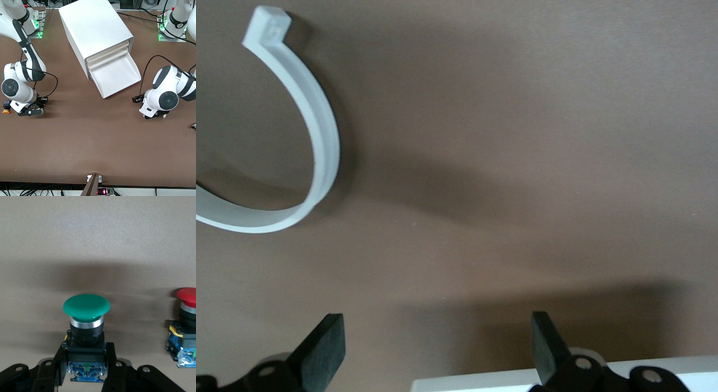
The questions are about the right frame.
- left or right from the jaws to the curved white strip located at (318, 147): left
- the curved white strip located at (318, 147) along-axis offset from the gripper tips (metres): 0.06
